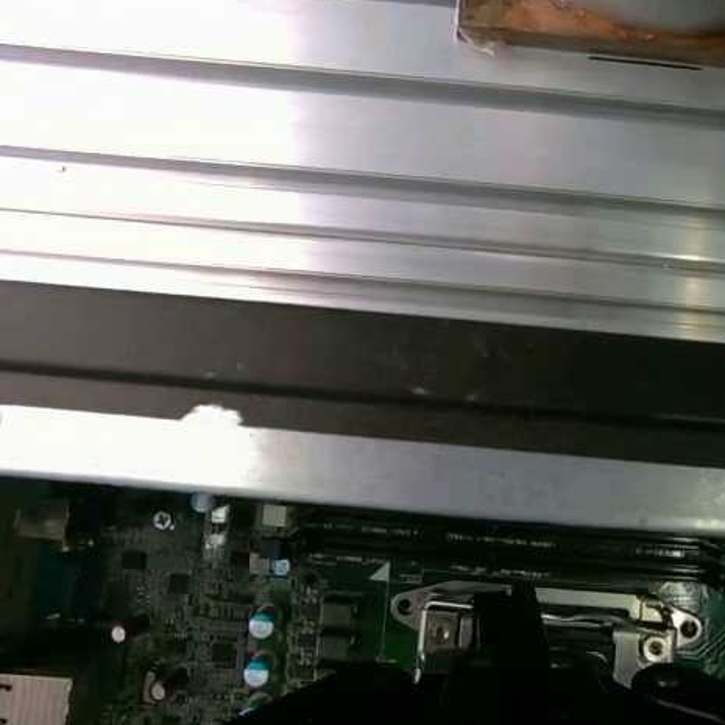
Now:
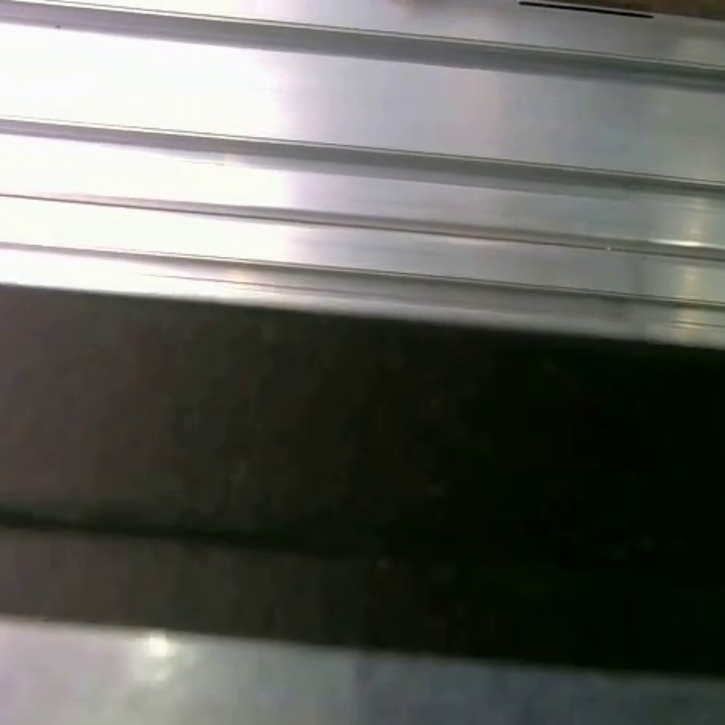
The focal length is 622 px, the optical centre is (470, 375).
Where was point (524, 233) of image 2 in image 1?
[590, 251]
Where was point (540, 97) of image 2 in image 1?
[604, 136]
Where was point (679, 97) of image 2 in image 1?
[720, 136]
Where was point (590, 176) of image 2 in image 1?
[645, 204]
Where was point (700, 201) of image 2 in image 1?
out of view
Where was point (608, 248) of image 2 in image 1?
[660, 264]
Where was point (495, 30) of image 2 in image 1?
[566, 79]
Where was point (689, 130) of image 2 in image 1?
out of view
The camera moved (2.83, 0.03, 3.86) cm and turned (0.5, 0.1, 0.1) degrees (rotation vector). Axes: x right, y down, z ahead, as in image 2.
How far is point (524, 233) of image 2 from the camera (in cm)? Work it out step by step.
In image 1: (590, 251)
Lens distortion: small
With the camera's turn undone = (590, 251) rotated by (-0.5, -0.1, -0.1) degrees = (588, 256)
Parallax in x = 588 − 524 = 64 px
Pixels from centre = 588 − 470 = 118 px
Depth = (focal length × move right − pixels from centre × move ahead) ÷ parallax = (622 × 2.83 − 118 × 3.86) ÷ 64 = (1760.26 − 455.48) ÷ 64 = 1304.78 ÷ 64 = 20.4 cm
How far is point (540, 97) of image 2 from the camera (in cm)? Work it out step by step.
In image 1: (604, 136)
Lens distortion: small
With the camera's turn undone = (604, 136) rotated by (-0.5, -0.1, -0.1) degrees = (602, 142)
Parallax in x = 602 − 540 = 62 px
Pixels from centre = 602 − 470 = 132 px
Depth = (focal length × move right − pixels from centre × move ahead) ÷ parallax = (622 × 2.83 − 132 × 3.86) ÷ 62 = (1760.26 − 509.52) ÷ 62 = 1250.74 ÷ 62 = 20.2 cm
